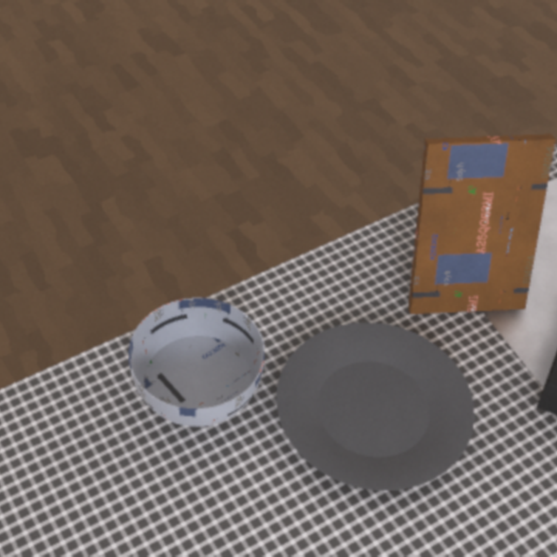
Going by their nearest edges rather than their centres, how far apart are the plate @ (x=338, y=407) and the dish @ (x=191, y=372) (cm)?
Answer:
2 centimeters
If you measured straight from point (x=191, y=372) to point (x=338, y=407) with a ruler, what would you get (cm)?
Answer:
17 centimeters
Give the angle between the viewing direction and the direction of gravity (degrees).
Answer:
40 deg
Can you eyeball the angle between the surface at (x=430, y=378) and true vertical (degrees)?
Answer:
72 deg
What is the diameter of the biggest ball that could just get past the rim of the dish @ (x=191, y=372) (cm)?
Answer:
15 centimeters
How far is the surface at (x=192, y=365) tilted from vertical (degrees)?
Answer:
90 deg
